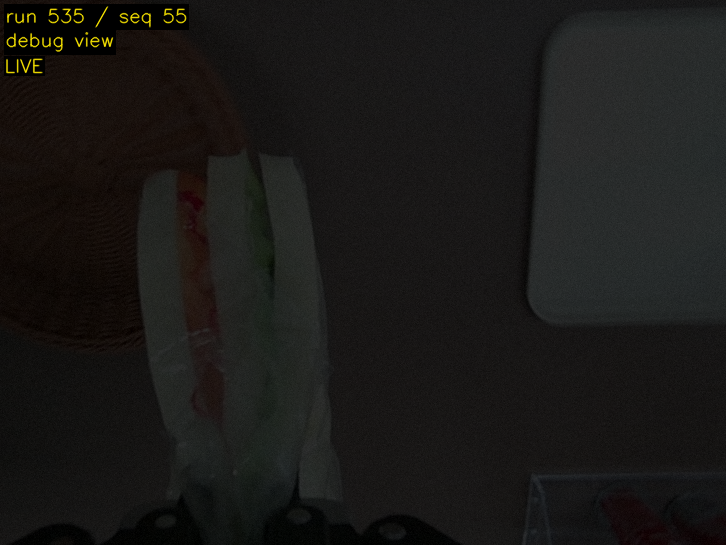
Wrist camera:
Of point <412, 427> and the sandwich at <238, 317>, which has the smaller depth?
The sandwich at <238, 317>.
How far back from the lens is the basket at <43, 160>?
0.479 m.
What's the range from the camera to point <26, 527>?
0.614 m.
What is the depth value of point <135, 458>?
0.592 m.
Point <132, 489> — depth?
0.603 m.
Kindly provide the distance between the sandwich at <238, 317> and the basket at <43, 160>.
0.425 m.
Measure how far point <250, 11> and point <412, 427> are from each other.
0.416 m.
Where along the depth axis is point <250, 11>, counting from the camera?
0.464 m.
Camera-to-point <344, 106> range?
0.491 m.
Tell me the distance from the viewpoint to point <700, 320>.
0.562 m.
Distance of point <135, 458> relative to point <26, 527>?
0.160 m.
